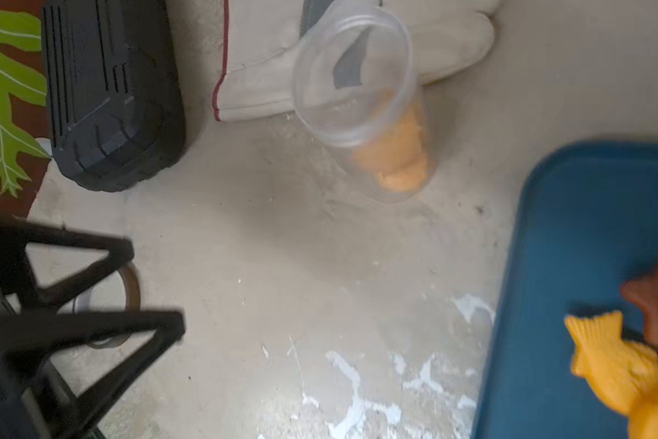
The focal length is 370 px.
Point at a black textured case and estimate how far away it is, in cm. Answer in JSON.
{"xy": [117, 113], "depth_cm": 34.7}
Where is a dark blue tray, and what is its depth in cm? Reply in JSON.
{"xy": [616, 200], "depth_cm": 22.7}
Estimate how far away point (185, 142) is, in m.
0.397
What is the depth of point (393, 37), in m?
0.184
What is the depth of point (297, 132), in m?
0.338
